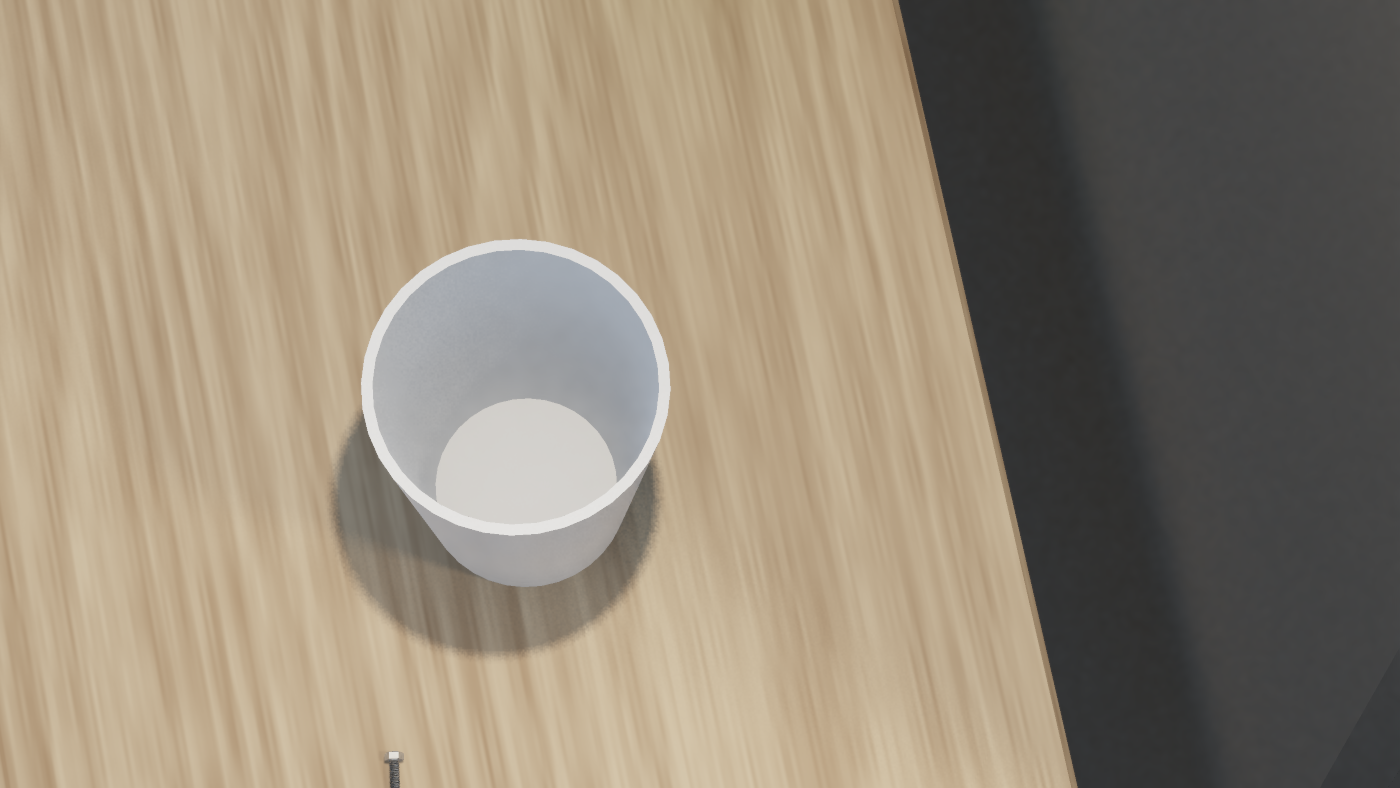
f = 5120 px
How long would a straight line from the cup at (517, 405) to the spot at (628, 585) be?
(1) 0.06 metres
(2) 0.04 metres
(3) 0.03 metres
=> 1
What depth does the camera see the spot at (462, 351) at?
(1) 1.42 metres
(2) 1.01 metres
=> 1
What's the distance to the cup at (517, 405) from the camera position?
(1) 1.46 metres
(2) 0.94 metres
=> 1
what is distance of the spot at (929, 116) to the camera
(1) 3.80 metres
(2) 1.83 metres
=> 2
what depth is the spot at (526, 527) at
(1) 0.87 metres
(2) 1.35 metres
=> 2
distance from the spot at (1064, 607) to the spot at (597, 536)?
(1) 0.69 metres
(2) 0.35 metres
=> 2
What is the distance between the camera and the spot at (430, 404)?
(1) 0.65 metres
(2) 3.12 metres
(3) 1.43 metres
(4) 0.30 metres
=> 3
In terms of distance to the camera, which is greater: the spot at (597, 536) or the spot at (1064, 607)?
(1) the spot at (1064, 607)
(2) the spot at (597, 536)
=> 1
